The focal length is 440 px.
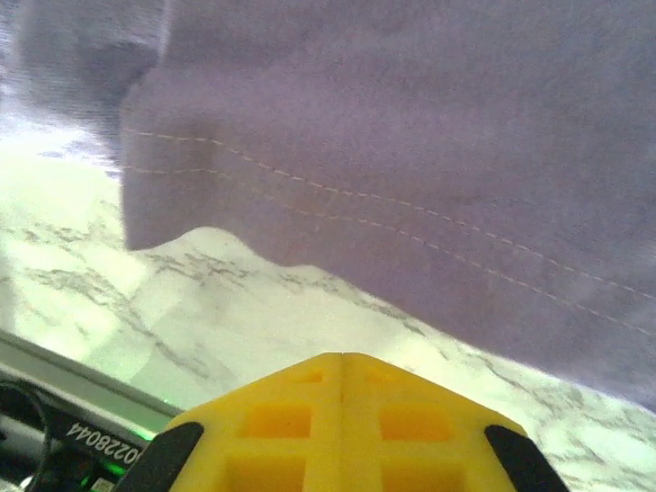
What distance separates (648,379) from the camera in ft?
0.340

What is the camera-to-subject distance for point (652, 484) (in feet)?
0.383

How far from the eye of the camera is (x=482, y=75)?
0.085 metres

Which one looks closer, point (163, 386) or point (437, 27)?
point (437, 27)

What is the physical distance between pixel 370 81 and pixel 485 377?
80 millimetres

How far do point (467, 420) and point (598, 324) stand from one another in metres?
0.055

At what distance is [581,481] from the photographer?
0.401ft

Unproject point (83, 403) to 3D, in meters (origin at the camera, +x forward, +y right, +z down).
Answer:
(0.160, -0.088, 0.057)

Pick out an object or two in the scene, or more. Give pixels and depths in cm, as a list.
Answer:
- stitched hem (430, 229): 10.1 cm

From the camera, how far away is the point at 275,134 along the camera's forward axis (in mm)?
100

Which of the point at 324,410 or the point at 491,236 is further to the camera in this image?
the point at 491,236

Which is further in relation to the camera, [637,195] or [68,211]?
[68,211]

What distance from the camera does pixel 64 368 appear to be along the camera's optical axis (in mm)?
162

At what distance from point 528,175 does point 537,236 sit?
0.048 feet

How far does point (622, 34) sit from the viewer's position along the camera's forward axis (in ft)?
0.249

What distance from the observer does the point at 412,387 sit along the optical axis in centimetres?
7.5

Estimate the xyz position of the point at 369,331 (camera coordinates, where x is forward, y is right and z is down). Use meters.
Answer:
(0.119, 0.011, 0.023)
